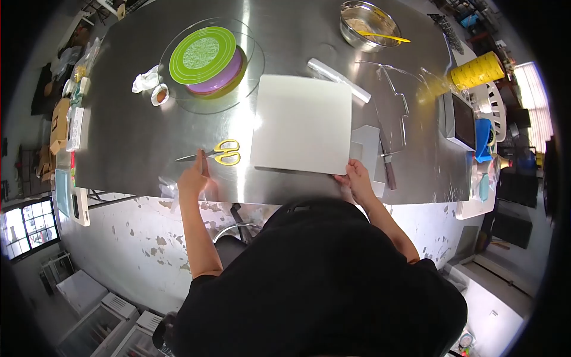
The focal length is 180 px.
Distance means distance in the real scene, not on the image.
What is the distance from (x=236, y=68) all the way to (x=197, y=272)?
0.55 meters

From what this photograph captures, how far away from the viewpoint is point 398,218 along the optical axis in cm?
140.7

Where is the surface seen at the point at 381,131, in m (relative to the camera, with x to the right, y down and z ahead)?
(0.315, -0.154, 0.484)

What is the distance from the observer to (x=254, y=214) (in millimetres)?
1325

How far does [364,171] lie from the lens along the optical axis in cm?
41.2

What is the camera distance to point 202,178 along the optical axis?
0.41m

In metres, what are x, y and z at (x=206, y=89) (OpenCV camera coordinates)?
(-0.227, -0.287, 0.482)

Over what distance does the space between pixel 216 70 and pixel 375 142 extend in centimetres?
48.2

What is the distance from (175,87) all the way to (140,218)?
1561mm

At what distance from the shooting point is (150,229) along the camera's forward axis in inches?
56.87

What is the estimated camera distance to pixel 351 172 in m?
0.43

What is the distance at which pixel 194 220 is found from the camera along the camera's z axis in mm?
358

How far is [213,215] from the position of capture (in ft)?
4.45

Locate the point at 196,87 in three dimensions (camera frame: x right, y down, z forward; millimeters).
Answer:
(-263, -297, 479)

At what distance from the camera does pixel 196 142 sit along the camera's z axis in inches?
19.01

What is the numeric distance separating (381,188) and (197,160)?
0.53 metres

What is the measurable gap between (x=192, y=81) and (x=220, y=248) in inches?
23.89
